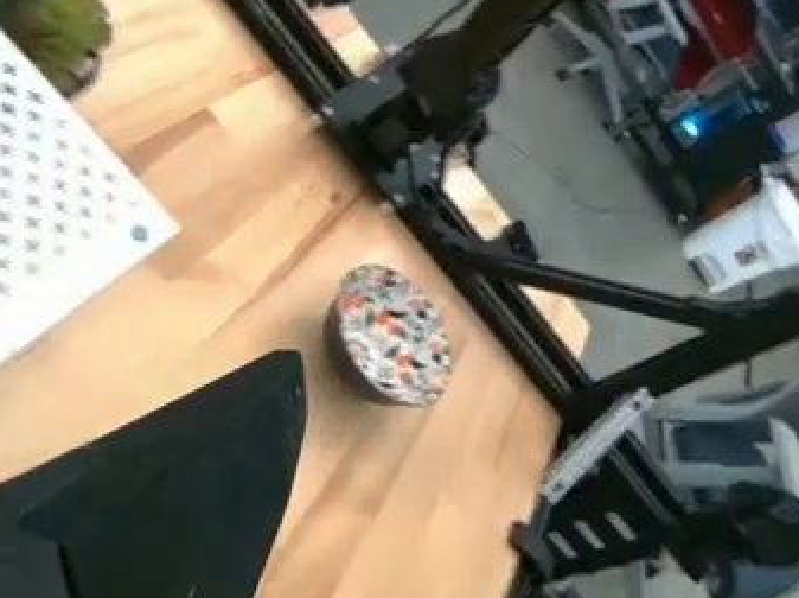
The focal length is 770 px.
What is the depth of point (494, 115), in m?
3.235
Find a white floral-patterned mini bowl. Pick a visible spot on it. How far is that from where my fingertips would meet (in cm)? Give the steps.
Where the fingertips would meet: at (587, 391), depth ≈ 11.0 cm
White floral-patterned mini bowl: at (385, 331), depth ≈ 66.8 cm
Forward = object depth − fingertip depth = 66.8 − 11.0 = 55.8 cm
Right of the fingertips ≈ -12.4 cm
Down from the fingertips ≈ 4.5 cm
Total distance = √(forward² + right² + down²) = √(55.8² + (-12.4)² + 4.5²) = 57.3 cm
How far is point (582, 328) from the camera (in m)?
0.992
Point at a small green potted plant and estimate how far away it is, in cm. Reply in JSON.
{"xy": [48, 13], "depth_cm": 46.0}
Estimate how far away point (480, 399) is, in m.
0.762
